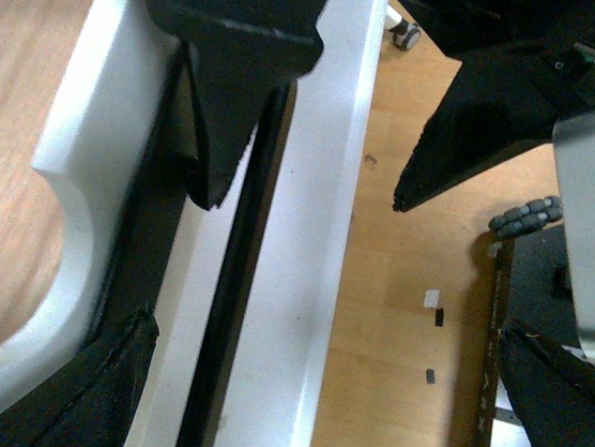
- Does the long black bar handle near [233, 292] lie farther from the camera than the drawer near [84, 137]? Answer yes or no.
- yes
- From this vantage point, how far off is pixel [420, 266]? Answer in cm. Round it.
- 99 cm
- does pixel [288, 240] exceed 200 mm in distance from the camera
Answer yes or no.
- yes
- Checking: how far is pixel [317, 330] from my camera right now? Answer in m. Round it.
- 0.27 m
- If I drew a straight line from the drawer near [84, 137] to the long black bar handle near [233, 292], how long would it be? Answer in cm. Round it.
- 5 cm
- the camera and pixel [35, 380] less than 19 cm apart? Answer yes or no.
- yes
